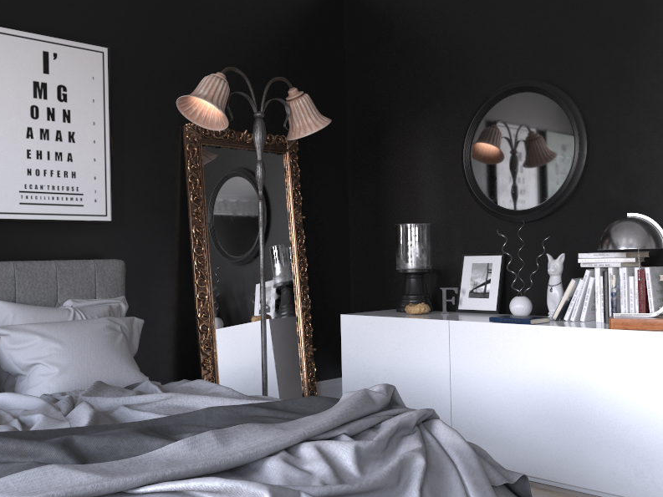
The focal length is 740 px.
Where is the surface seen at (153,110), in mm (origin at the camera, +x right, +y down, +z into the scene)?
(-1142, -885, 4754)

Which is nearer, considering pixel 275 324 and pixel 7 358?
pixel 7 358

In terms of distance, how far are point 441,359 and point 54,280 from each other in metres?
2.30

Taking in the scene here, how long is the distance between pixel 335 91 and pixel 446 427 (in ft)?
12.7

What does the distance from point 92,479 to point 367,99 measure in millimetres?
4378

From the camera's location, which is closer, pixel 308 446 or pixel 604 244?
pixel 308 446

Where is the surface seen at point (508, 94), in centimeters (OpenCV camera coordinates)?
(117, -101, 489)

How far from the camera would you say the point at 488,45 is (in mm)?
5039

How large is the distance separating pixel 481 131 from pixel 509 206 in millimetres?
564

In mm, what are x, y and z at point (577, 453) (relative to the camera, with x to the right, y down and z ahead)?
(1291, 1076, 3895)

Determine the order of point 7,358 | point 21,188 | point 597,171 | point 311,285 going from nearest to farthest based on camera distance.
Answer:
point 7,358, point 21,188, point 597,171, point 311,285

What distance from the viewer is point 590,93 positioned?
178 inches

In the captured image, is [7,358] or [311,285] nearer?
[7,358]

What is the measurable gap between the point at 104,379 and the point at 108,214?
4.06ft

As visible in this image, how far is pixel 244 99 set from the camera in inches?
208

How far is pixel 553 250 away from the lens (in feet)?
15.4

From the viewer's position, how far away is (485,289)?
4.98 meters

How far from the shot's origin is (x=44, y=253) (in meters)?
4.24

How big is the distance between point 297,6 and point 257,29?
47 cm

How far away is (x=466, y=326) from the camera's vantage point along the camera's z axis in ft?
14.4

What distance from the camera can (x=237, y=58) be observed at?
5242 mm

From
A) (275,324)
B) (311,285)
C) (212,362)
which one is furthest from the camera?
(311,285)

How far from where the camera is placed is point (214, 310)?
4887 millimetres
